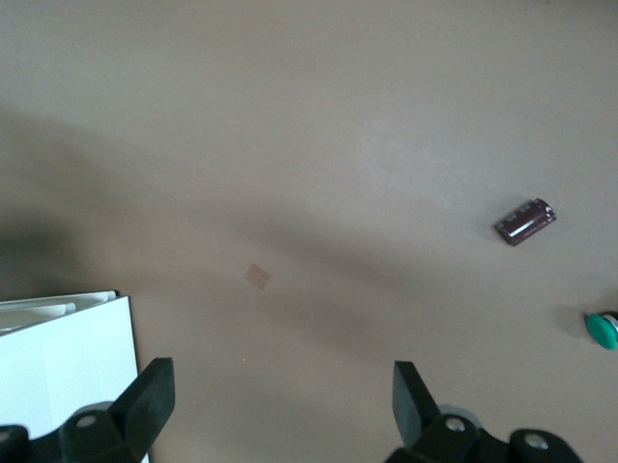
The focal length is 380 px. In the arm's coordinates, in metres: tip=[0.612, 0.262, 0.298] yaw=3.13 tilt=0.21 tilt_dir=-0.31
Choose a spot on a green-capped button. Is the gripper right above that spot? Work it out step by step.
Green-capped button: pixel (602, 335)
Going straight down, the gripper lands at: (348, 267)
Gap right in the picture ≈ 0.271 m
Gap up in the picture ≈ -0.067 m
Picture right, in the arm's axes = (cos(yaw), sin(yaw)) = (cos(3.13), sin(3.13)) = (-1.000, 0.012)
Picture up, in the arm's axes = (-sin(yaw), cos(yaw)) = (-0.012, -1.000)
Move = gap right * picture right + gap up * picture up = 0.271 * (-1.000, 0.012) + (-0.067) * (-0.012, -1.000) = (-0.270, 0.070) m
Target = tip + move = (0.612, 0.262) + (-0.270, 0.070) = (0.342, 0.332) m
Distance to move = sqrt((-0.270)^2 + 0.070^2) = 0.279 m
Lined up (within 0.02 m)? 0.279 >= 0.02, so no
